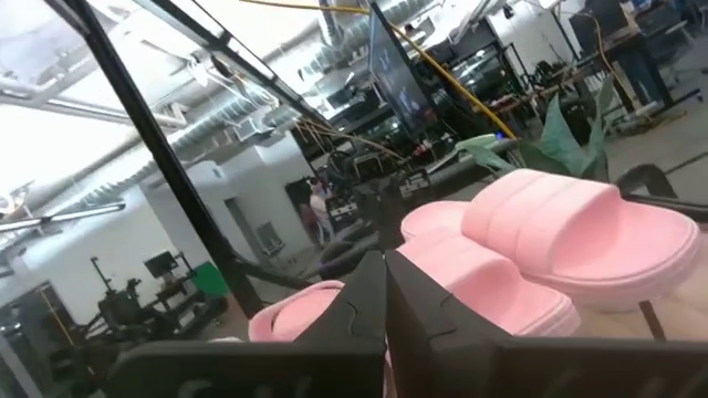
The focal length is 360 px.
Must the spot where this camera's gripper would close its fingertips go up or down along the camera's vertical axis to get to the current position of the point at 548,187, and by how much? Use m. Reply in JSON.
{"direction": "up", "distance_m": 0.030}

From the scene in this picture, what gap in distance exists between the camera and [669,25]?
164.33 inches

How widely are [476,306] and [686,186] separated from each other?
3.118 meters

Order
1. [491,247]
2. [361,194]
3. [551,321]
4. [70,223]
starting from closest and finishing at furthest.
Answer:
[551,321], [491,247], [361,194], [70,223]

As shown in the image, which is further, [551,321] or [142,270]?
[142,270]

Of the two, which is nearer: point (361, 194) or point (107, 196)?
point (361, 194)

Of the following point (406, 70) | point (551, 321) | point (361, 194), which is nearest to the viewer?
point (551, 321)

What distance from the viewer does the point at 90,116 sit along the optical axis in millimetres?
3472

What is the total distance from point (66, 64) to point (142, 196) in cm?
181.5

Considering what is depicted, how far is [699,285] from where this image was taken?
0.373 m

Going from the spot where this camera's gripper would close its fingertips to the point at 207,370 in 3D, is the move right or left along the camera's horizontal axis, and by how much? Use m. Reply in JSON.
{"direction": "left", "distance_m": 0.025}

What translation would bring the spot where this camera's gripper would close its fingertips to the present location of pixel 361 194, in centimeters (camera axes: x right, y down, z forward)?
(0.5, -3.3, 48.1)

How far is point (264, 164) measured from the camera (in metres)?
4.781

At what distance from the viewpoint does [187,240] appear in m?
4.460

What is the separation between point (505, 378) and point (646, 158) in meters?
4.192

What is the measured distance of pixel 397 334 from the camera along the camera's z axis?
82mm

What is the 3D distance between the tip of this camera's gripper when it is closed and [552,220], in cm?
16.9

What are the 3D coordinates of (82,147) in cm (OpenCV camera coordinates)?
(-289.5, -59.4, 381.5)

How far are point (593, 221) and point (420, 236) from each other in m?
0.116

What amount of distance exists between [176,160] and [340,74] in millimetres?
4312

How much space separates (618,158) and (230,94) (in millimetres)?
4484

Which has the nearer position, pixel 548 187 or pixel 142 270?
pixel 548 187

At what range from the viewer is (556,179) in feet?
0.901

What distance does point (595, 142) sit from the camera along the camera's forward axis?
1.235 feet

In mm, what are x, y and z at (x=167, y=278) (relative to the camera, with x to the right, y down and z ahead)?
(-2227, 912, 4314)

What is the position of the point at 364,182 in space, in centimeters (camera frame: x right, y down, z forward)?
(2.3, -3.5, 63.4)

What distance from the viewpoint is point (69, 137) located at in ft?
11.766
